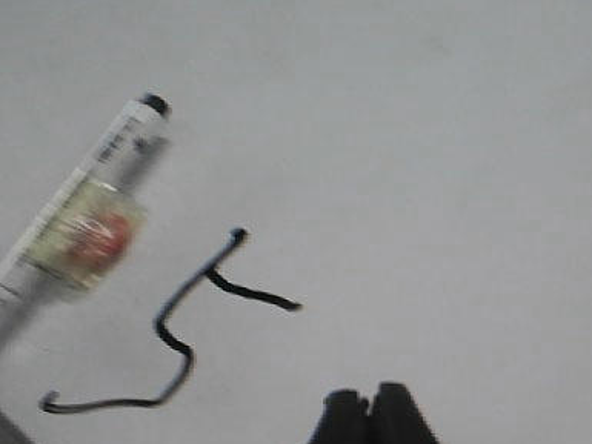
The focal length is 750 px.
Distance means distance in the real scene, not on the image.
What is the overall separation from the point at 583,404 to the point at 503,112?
12.2cm

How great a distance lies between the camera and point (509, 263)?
257mm

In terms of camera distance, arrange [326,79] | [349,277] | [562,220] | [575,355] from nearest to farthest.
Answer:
[575,355]
[562,220]
[349,277]
[326,79]

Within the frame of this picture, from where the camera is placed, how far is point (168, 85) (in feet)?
1.301

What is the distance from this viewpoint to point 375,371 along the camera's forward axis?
0.848 feet

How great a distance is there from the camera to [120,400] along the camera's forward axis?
301 millimetres

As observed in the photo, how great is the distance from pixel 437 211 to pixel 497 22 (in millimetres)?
95

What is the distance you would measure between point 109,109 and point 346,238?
17.1 centimetres

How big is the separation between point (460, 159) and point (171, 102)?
0.164 meters

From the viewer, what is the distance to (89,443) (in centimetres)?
29.4

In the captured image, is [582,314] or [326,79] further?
[326,79]

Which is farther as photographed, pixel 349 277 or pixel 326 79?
pixel 326 79

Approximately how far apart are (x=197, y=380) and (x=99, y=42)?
232 mm

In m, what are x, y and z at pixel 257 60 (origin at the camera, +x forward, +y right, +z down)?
(0.378, -0.019, -0.080)

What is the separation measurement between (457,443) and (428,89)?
0.152 metres

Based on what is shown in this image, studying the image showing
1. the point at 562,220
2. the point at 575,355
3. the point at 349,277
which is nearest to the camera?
the point at 575,355

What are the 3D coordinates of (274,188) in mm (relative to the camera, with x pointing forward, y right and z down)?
(327, -9, -15)

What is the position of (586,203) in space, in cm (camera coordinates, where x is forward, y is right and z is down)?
(25.6, 10.2, -0.7)

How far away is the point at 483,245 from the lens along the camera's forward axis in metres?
0.266

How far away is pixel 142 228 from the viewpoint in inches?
13.69

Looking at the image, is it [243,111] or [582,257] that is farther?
[243,111]

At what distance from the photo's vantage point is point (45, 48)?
0.460 m

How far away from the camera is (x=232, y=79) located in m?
0.378
